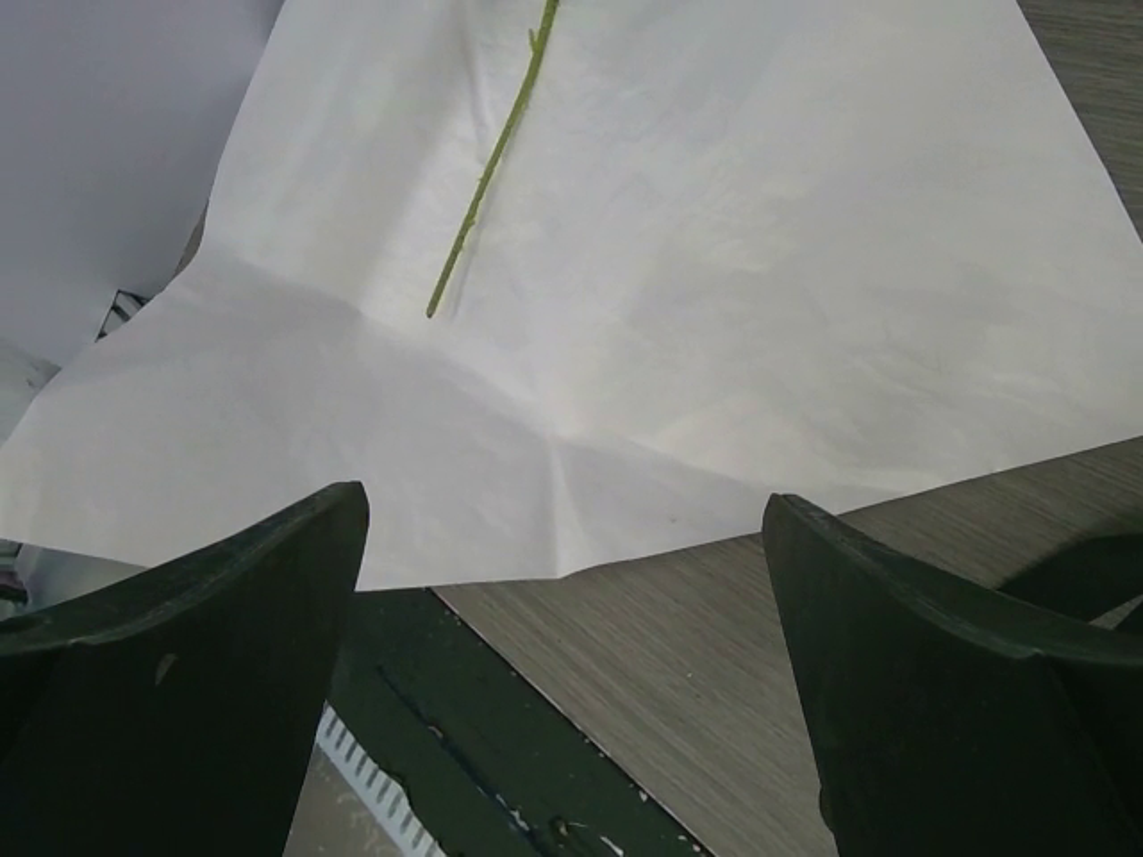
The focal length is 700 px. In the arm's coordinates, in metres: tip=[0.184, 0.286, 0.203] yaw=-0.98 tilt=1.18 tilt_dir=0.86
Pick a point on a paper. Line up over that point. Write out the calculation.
Paper: at (811, 249)
Spot straight below the gripper: (795, 552)
Gap right in the picture ~ 0.017 m
Gap up in the picture ~ 0.137 m
Picture right, in the arm's axes = (cos(yaw), sin(yaw)) = (cos(-0.98), sin(-0.98)) = (0.557, -0.830)
Picture up, in the arm's axes = (-sin(yaw), cos(yaw)) = (0.830, 0.557)
Move = gap right * picture right + gap up * picture up = 0.017 * (0.557, -0.830) + 0.137 * (0.830, 0.557) = (0.123, 0.062) m
Target = tip + move = (0.184, 0.286) + (0.123, 0.062) = (0.307, 0.348) m
Length of the move = sqrt(0.123**2 + 0.062**2) = 0.138 m
Lined up to begin with (within 0.02 m)? 0.138 >= 0.02, so no
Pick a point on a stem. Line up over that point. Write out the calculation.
Stem: at (538, 40)
Spot straight below the gripper: (795, 552)
Gap right in the picture ~ -0.131 m
Gap up in the picture ~ 0.312 m
Picture right, in the arm's axes = (cos(yaw), sin(yaw)) = (cos(-0.98), sin(-0.98)) = (0.557, -0.830)
Picture up, in the arm's axes = (-sin(yaw), cos(yaw)) = (0.830, 0.557)
Move = gap right * picture right + gap up * picture up = -0.131 * (0.557, -0.830) + 0.312 * (0.830, 0.557) = (0.186, 0.283) m
Target = tip + move = (0.184, 0.286) + (0.186, 0.283) = (0.370, 0.569) m
Length of the move = sqrt(0.186**2 + 0.283**2) = 0.339 m
Lined up to begin with (within 0.02 m)? 0.339 >= 0.02, so no
